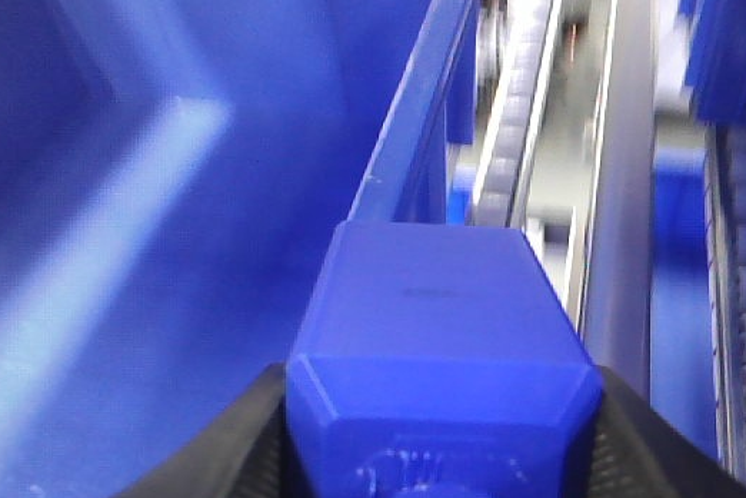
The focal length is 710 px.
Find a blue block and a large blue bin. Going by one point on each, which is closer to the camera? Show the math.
Blue block: at (443, 371), depth ≈ 9.1 cm
Large blue bin: at (195, 80), depth ≈ 56.2 cm
Comparison: 9.1 < 56.2
Answer: blue block
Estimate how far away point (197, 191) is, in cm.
51.4
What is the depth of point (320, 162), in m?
0.528
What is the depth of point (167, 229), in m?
0.489
